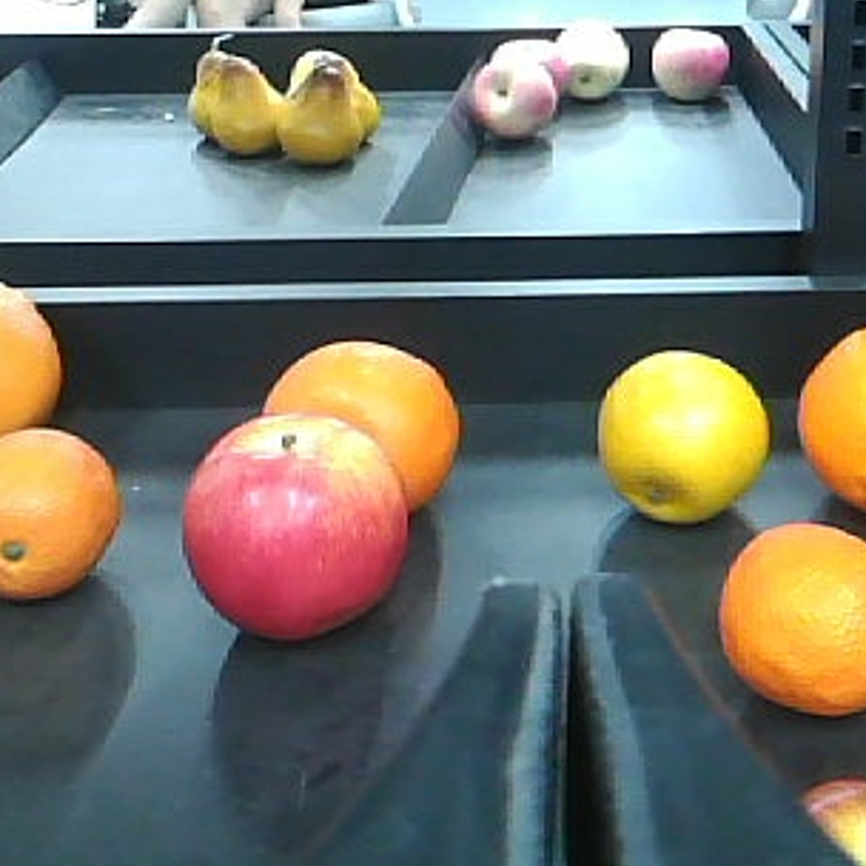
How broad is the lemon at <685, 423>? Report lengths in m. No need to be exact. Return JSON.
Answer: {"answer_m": 0.08}
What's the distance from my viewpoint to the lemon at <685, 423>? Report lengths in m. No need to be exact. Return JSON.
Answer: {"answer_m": 0.67}
